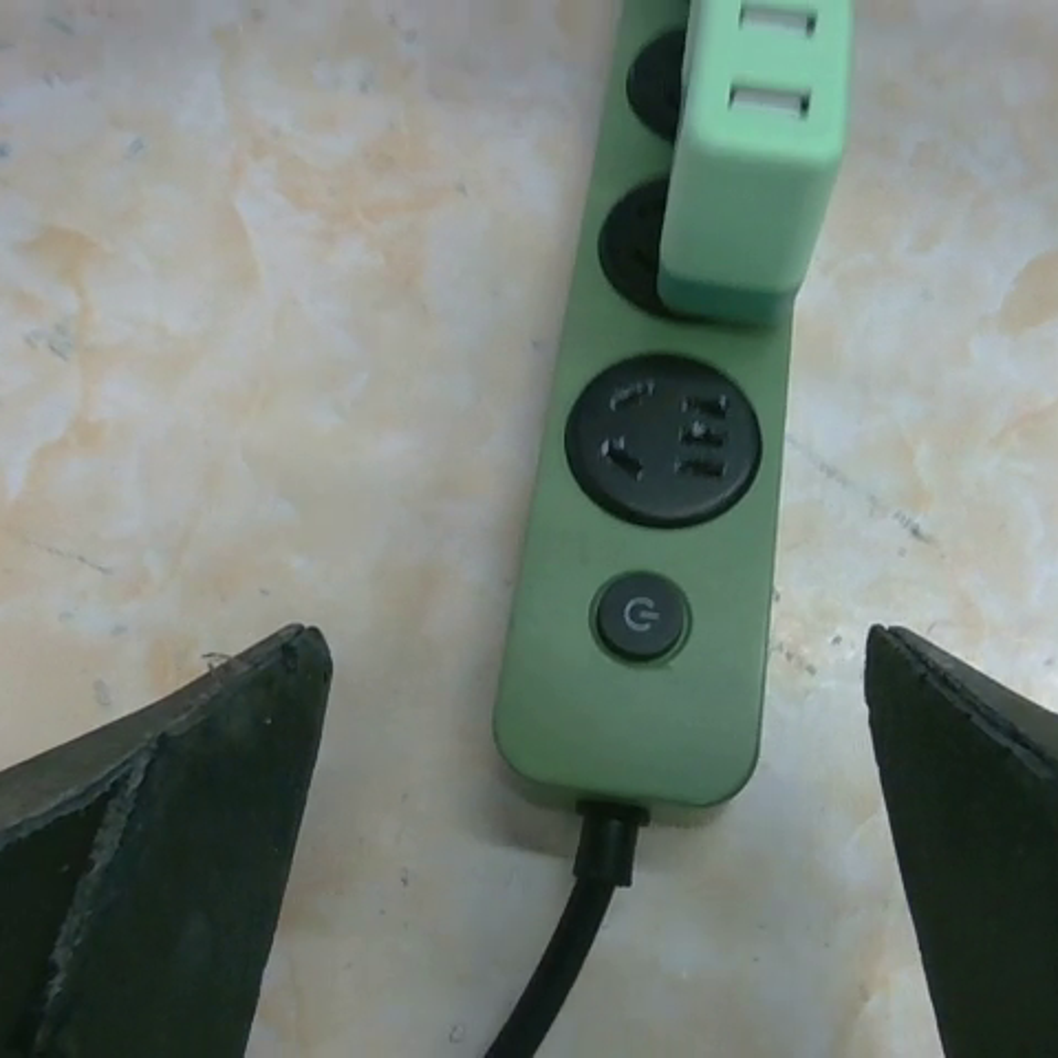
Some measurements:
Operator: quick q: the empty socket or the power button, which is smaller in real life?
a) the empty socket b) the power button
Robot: b
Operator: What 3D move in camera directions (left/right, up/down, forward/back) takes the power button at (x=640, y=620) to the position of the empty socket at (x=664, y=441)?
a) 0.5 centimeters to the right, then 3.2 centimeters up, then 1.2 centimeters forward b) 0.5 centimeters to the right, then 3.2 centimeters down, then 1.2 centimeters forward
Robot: a
